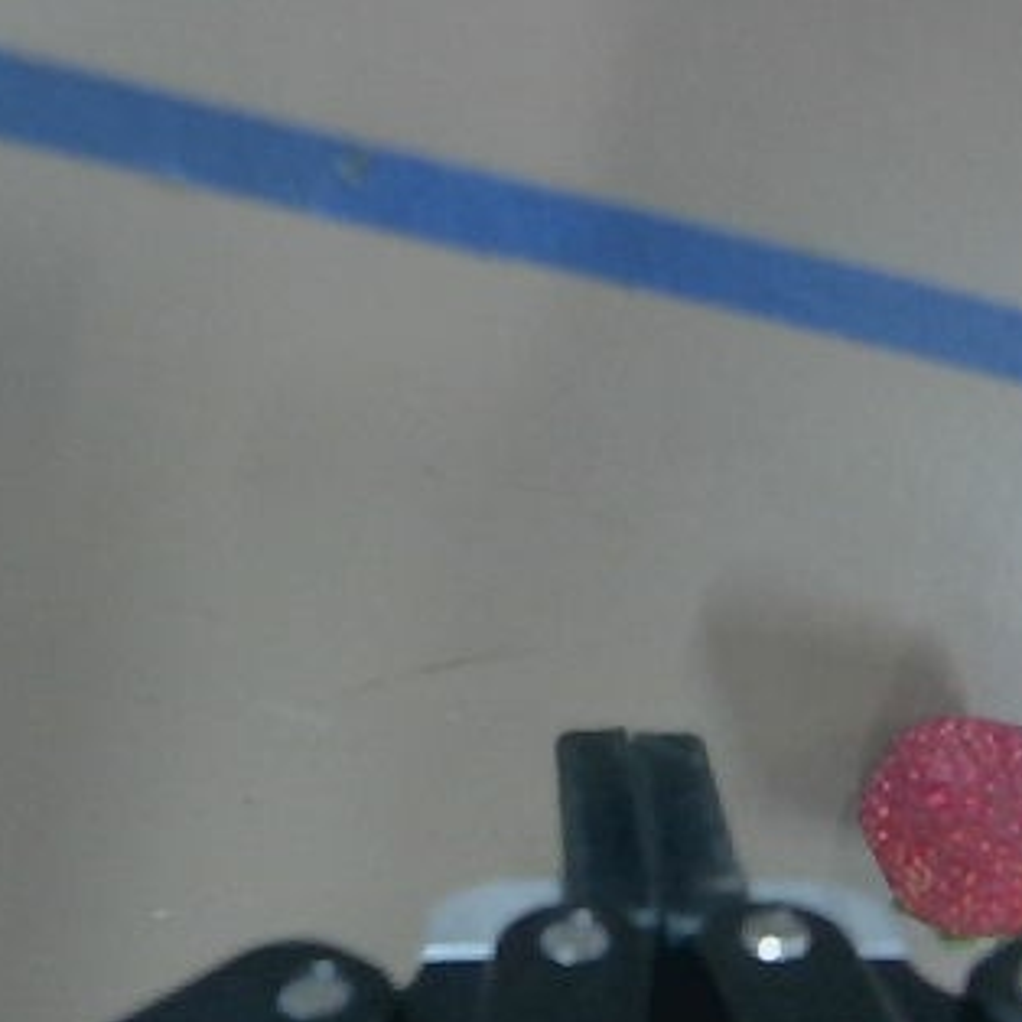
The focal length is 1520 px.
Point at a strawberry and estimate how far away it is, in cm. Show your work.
Pixel: (971, 805)
Opposite edges: (974, 720), (974, 935)
Size in the image = 935 - 720 = 215 px
Real size ~ 3.2 cm
Distance = focal length * real size / size in the image = 1520 * 3.2 / 215 = 22.6 cm
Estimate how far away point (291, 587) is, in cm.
20.4
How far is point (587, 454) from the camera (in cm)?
20.4
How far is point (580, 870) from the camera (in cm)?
12.8
